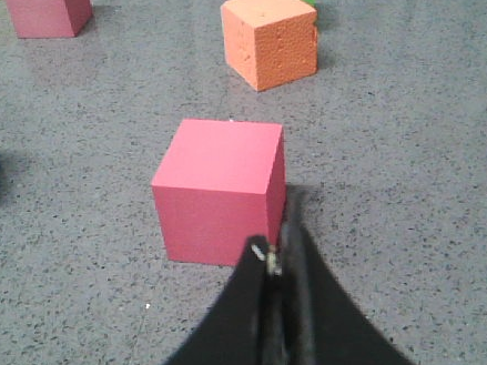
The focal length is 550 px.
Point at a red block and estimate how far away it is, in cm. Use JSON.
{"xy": [220, 178], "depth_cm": 28.6}
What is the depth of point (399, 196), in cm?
35.3
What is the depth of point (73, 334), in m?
0.28
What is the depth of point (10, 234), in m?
0.34
